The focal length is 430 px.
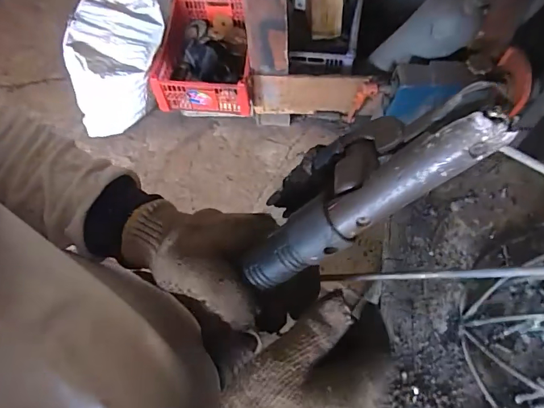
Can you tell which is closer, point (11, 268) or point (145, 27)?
point (11, 268)

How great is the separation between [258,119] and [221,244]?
1312 mm

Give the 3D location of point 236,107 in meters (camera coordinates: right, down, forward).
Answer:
(-0.120, -0.328, 1.445)

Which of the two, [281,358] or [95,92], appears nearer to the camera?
[281,358]

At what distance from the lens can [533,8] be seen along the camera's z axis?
1.224 metres

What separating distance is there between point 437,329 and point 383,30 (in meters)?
1.563

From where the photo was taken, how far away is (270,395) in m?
0.246

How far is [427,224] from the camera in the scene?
45.0 cm

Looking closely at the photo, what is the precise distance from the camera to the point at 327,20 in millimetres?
1469

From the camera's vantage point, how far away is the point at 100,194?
33.1 cm

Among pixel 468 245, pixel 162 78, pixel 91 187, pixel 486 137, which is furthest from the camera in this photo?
pixel 162 78

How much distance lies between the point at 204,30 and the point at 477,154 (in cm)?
158.5

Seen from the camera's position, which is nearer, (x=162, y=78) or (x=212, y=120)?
(x=162, y=78)

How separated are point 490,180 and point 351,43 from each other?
1.045 metres

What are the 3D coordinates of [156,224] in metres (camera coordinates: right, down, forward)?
(-0.089, 0.016, 0.331)

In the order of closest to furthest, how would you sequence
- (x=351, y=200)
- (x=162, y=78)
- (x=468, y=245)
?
(x=351, y=200), (x=468, y=245), (x=162, y=78)

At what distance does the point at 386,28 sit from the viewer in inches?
66.63

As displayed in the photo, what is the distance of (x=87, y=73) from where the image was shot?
1.344 m

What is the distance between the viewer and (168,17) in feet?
5.153

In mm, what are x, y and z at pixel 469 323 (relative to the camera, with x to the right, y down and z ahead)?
(186, 112, 393)

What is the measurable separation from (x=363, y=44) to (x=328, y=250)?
1.708 metres

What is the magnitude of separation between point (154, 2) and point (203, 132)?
463 mm

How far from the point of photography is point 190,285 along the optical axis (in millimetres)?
285
